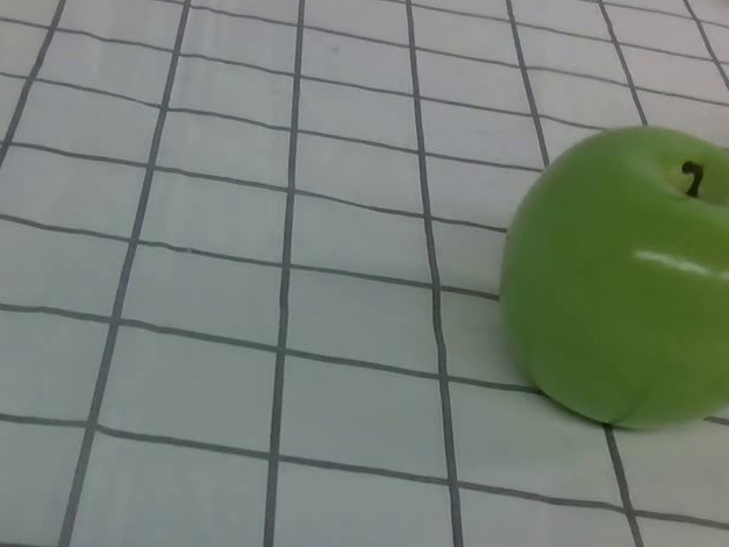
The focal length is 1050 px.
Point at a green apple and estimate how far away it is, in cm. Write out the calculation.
Location: (660, 263)
Endpoints: (596, 419), (710, 144)
Apparent size = sqrt((710 - 596)^2 + (419 - 144)^2) = 298 px
Actual size: about 7.9 cm
Distance from the camera = focal length * actual size / apparent size = 1050 * 7.9 / 298 = 27.8 cm
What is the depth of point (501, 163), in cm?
39.4
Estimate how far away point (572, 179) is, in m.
0.276
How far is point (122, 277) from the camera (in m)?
0.314
